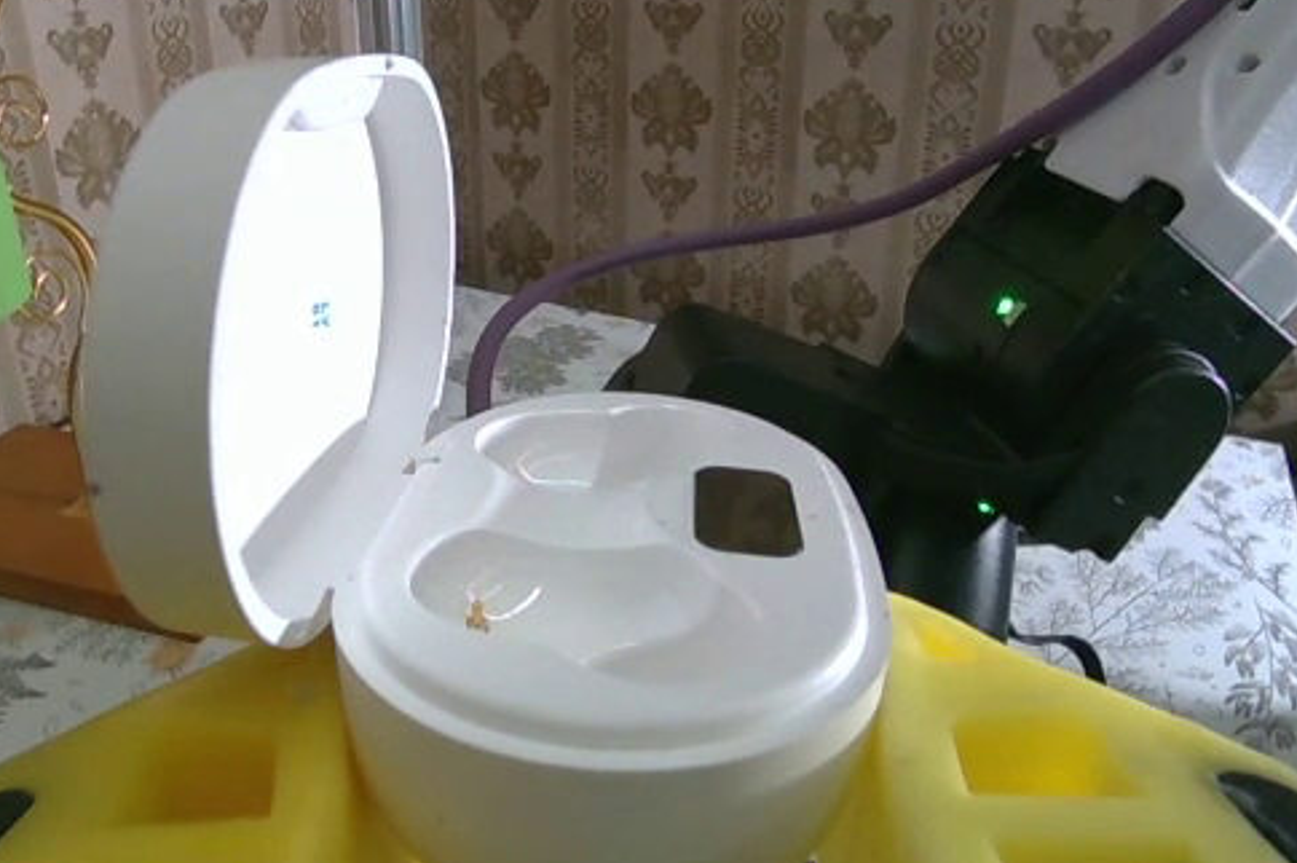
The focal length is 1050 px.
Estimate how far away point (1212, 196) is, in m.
0.243
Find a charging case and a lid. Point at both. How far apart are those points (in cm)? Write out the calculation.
Charging case: pixel (606, 609), depth ≈ 7.1 cm
Lid: pixel (207, 269), depth ≈ 5.8 cm
Difference in the image plane ≈ 3.2 cm
Depth difference = 7.1 − 5.8 = 1.3 cm
Distance = √(difference in the image plane² + depth difference²) = √(3.2² + 1.3²) = 3.5 cm
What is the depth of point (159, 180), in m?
0.061
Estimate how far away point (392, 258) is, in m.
0.104
